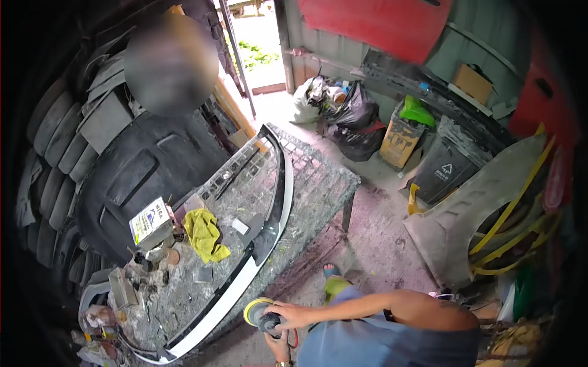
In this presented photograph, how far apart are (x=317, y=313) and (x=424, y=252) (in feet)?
4.311

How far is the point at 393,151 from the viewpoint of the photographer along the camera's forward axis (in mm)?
1620

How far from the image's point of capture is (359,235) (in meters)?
1.514

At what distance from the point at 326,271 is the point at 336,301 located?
76.8cm

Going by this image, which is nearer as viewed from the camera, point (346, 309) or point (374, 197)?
point (346, 309)

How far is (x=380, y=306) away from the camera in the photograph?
0.345 m

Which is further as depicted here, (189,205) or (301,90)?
(301,90)

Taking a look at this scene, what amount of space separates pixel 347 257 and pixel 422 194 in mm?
963

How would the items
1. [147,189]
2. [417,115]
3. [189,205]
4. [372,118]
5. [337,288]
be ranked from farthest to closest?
[372,118]
[147,189]
[417,115]
[189,205]
[337,288]

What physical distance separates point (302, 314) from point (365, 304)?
0.166 m

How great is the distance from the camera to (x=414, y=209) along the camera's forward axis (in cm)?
145.9

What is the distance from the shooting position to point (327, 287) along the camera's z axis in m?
0.768

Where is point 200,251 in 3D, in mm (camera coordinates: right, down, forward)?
(-454, 289, 728)

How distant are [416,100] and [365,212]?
1076mm

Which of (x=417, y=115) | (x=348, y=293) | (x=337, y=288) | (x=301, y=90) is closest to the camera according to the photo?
(x=348, y=293)

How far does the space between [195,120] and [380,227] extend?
1839 millimetres

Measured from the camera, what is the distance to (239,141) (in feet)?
5.861

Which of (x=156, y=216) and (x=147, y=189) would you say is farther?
(x=147, y=189)

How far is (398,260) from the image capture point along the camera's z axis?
1371 mm

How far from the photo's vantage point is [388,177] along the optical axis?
5.813ft

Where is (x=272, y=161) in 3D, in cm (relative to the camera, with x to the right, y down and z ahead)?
(-14.0, -13.1, 94.3)

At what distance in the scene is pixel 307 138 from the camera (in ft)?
6.790

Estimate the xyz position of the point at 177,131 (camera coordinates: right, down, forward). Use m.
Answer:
(-1.020, -0.466, 1.258)
